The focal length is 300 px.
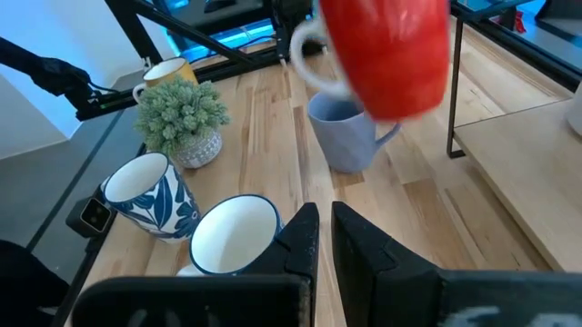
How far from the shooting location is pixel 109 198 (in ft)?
1.135

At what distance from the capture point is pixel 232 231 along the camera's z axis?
286 millimetres

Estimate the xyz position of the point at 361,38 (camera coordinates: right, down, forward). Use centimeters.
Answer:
(4.3, -8.3, 19.3)

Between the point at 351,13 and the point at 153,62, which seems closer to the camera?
the point at 351,13

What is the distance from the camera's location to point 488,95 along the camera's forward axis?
46.0 centimetres

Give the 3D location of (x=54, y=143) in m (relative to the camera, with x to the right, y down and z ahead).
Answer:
(-2.380, -0.208, 2.861)

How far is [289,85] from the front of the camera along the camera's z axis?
2.127 feet

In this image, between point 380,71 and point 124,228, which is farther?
point 124,228

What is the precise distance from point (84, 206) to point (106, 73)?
363.2 cm

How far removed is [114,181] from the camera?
370mm

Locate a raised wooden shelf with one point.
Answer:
(532, 173)

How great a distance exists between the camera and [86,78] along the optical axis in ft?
2.526

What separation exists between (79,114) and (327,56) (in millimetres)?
697

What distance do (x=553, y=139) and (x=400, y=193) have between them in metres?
0.169

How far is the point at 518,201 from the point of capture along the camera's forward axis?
27.8 centimetres

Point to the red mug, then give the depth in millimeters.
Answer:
(391, 54), 192 millimeters

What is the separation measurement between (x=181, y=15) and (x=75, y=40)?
2.761 meters

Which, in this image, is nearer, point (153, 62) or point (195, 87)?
point (195, 87)

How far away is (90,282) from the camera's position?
39.7 cm

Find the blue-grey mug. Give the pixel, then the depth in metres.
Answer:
(344, 136), 0.365 metres
